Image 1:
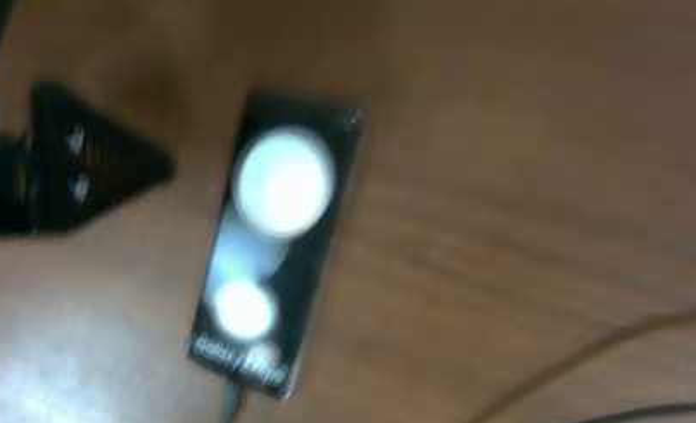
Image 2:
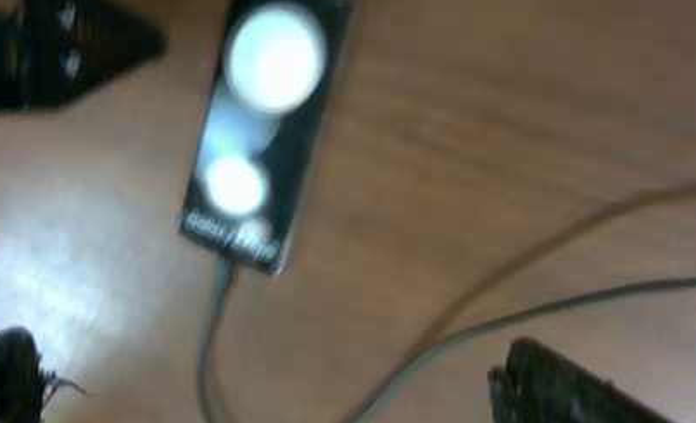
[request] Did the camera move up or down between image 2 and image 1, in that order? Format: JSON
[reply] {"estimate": "up"}
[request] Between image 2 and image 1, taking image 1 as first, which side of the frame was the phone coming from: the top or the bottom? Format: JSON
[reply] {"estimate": "the bottom"}
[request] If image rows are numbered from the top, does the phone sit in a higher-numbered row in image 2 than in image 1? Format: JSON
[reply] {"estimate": "no"}
